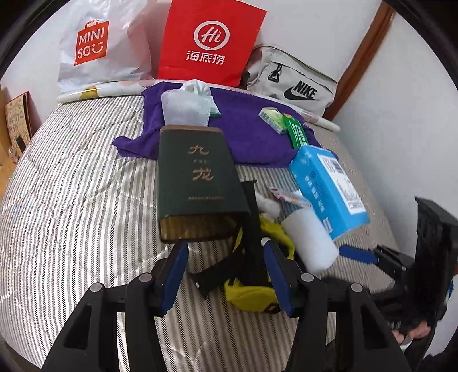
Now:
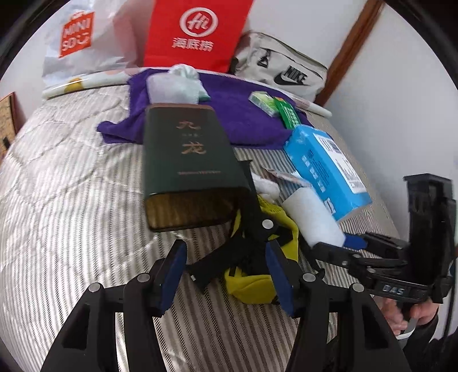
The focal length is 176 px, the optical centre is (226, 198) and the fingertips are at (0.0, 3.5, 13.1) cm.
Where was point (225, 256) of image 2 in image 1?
[226, 267]
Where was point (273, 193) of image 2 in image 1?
[274, 212]
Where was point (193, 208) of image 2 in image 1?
[201, 225]
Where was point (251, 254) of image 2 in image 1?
[249, 267]
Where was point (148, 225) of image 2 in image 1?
[161, 237]
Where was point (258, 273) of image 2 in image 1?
[254, 284]
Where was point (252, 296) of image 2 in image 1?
[248, 304]
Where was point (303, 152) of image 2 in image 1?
[306, 172]
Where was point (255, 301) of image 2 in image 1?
[250, 308]
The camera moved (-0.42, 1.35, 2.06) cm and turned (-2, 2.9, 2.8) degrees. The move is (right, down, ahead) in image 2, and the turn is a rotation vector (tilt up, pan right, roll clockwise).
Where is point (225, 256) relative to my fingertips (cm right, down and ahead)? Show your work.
Match in image 1: (226, 267)
Lens distortion: small
Without the rotation = (226, 267) rotated by (2, -2.9, -2.8) degrees = (220, 260)
Parallax in x = 220 - 225 = -5 px, too small to triangulate
Depth ~ 14.4 cm
Right of the camera ~ 0.0 cm
Down from the camera ~ 4.9 cm
From the fingertips = (right, down, depth) - fingertips = (0.0, 4.9, 14.4) - (0.0, 3.5, 13.1) = (0.0, 1.4, 1.3) cm
Would closing now pinch that exact spot? maybe
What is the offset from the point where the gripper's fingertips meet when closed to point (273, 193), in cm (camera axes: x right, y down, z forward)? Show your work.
Match in image 1: (274, 212)
Lens distortion: small
Without the rotation = (274, 212) rotated by (2, -2.9, -2.8) degrees = (265, 204)
Parallax in y = 204 - 193 = 11 px
Pixels from centre = 204 - 198 = 6 px
Depth = (focal length * move down - pixels from centre * move ahead) / parallax = (176 * 1.35 - 6 * 2.06) / 11 = (237.6 - 12.36) / 11 = 225.24 / 11 = 20.5 cm
Right of the camera ~ 5.7 cm
Down from the camera ~ -0.6 cm
From the fingertips = (right, down, depth) - fingertips = (5.7, -0.6, 20.5) - (0.0, 3.5, 13.1) = (5.7, -4.1, 7.4) cm
Would closing now pinch that exact spot? no
